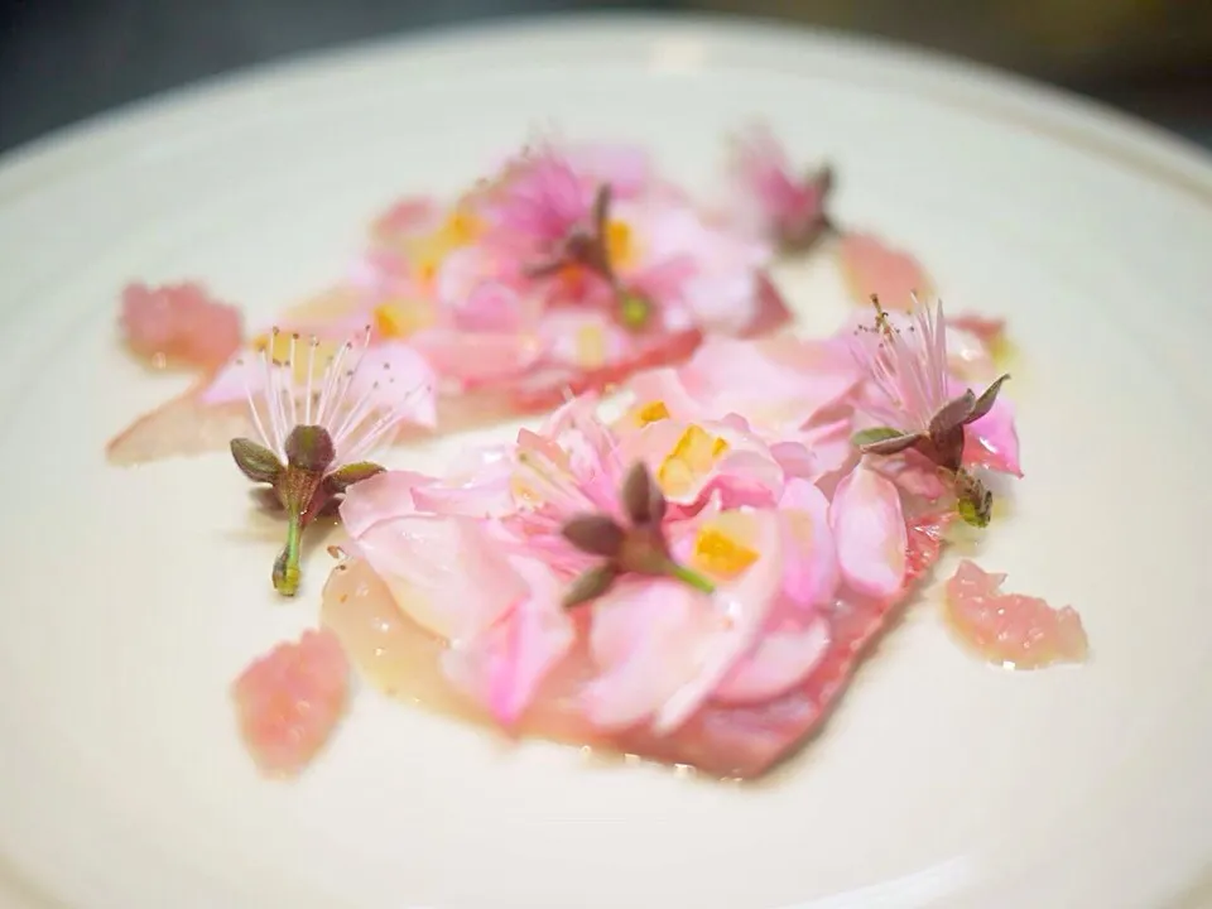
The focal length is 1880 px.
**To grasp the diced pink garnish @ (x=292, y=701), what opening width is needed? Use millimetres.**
10 millimeters

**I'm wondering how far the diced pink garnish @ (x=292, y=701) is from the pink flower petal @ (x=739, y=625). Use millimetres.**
43 millimeters

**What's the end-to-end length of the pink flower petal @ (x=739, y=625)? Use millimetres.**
22 millimeters

